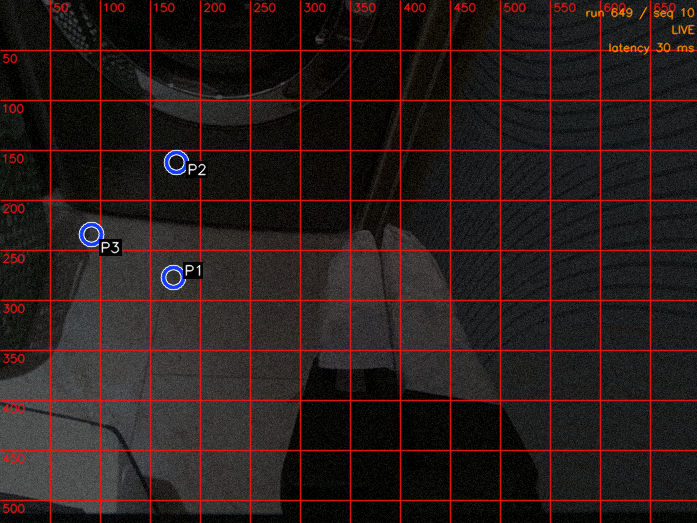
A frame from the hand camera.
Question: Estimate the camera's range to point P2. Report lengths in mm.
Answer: 966

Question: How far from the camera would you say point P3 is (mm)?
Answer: 1037

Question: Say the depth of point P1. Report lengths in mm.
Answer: 1015

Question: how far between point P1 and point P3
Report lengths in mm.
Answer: 218

